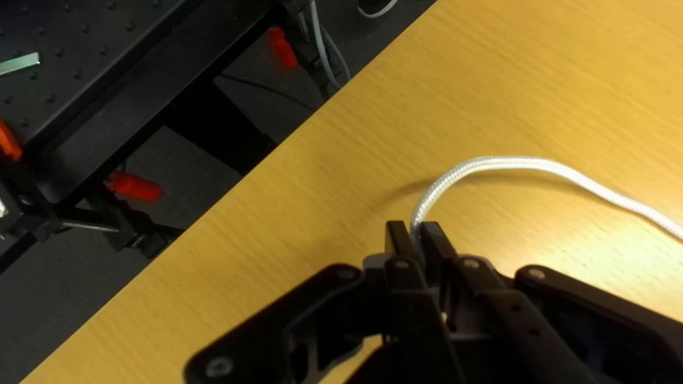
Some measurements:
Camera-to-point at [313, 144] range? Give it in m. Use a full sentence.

The range from the camera to the point at [313, 144] is 0.27 metres.

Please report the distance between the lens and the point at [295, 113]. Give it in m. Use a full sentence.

Relative to the camera, the point at [295, 113] sits at a depth of 1.20 metres.

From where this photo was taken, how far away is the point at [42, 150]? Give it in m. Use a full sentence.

As far as I can tell, the point at [42, 150] is 0.29 metres from the camera.

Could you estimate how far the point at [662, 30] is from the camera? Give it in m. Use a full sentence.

Along the camera's viewing axis, the point at [662, 30] is 0.24 metres out.

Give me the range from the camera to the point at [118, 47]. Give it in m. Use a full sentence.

From the lens, the point at [118, 47] is about 0.28 metres away.

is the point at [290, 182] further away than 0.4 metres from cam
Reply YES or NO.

NO.

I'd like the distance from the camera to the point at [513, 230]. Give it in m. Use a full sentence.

The point at [513, 230] appears at a camera distance of 0.24 metres.

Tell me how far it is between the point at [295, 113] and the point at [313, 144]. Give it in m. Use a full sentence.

Between the point at [295, 113] and the point at [313, 144], the distance is 0.97 metres.

